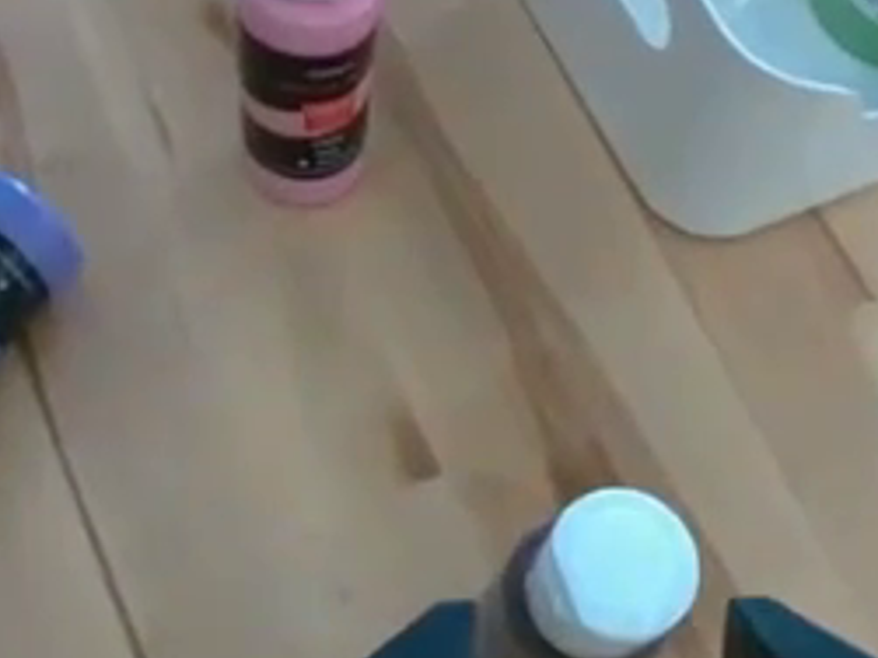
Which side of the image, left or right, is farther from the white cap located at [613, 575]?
Left

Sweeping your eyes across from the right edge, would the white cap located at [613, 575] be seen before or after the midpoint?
Before

